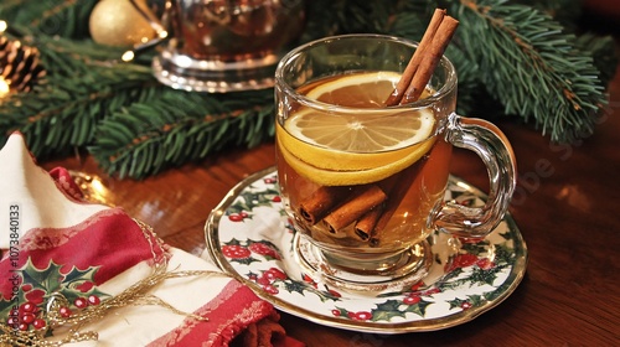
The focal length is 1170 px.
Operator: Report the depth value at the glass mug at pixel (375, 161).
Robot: 0.510 metres
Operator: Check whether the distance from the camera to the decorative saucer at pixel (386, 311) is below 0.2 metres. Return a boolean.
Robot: false
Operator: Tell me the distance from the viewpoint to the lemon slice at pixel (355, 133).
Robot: 0.510 metres
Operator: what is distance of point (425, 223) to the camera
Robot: 0.544 metres
